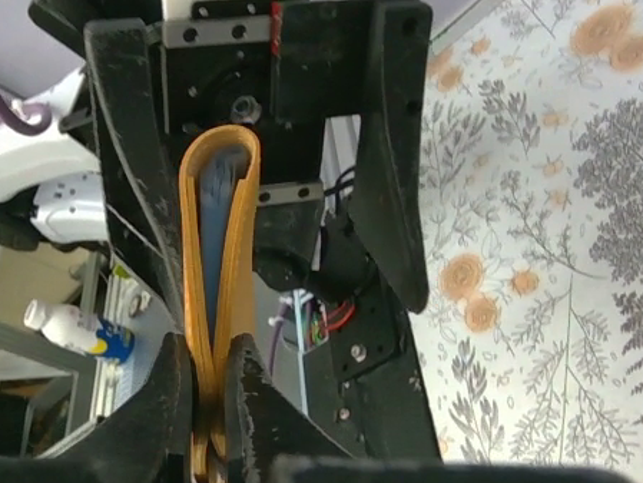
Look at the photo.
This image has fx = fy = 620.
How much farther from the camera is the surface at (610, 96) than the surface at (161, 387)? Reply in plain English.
Looks like 40.2 centimeters.
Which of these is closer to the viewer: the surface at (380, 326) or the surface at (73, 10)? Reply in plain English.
Closer: the surface at (73, 10)
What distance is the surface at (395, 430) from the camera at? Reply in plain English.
Approximately 49.9 centimeters.
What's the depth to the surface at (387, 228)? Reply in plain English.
26.3 centimeters, roughly.
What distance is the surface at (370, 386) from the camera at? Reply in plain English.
Roughly 53.8 centimeters.
